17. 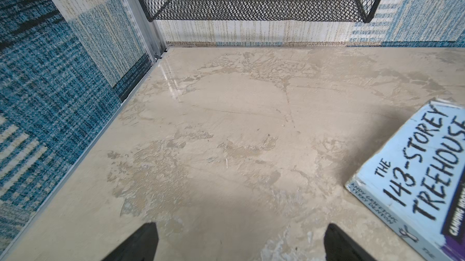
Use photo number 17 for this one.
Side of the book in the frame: right.
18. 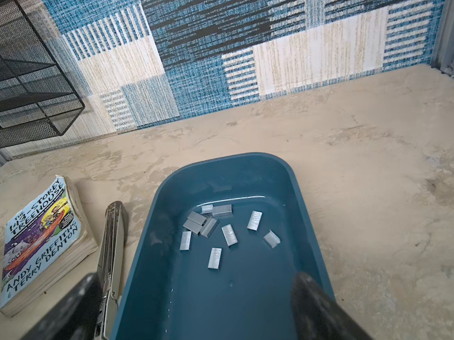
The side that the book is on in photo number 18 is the left.
